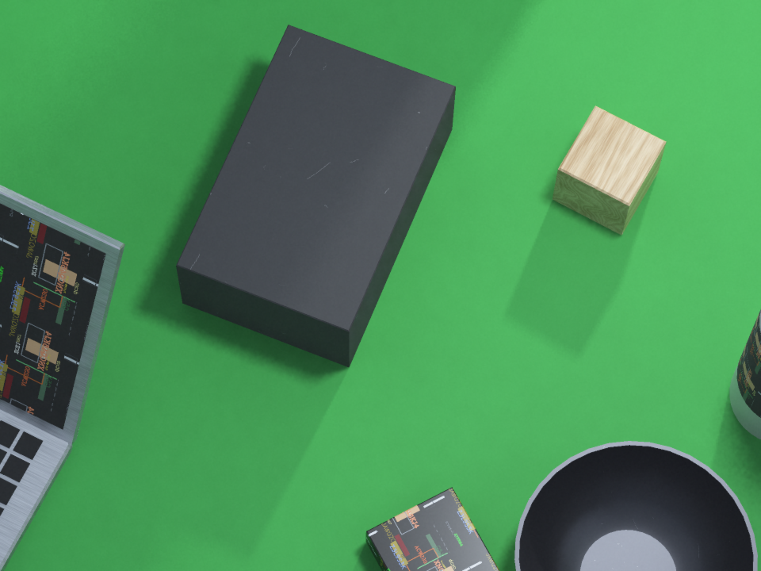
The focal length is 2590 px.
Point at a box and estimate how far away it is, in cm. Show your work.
Pixel: (316, 195)
Opposite edges: (256, 331), (375, 56)
Apparent size = sqrt((375 - 256)**2 + (331 - 56)**2) = 300 px
Physical size ~ 22.1 cm
Depth = focal length * physical size / apparent size = 2590 * 22.1 / 300 = 190.8 cm
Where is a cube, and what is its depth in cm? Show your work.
Pixel: (608, 170)
Opposite edges: (584, 216), (631, 125)
Apparent size = sqrt((631 - 584)**2 + (216 - 125)**2) = 102 px
Physical size ~ 7.9 cm
Depth = focal length * physical size / apparent size = 2590 * 7.9 / 102 = 200.6 cm
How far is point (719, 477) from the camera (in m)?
1.820
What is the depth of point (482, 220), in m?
1.950
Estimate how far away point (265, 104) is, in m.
1.897
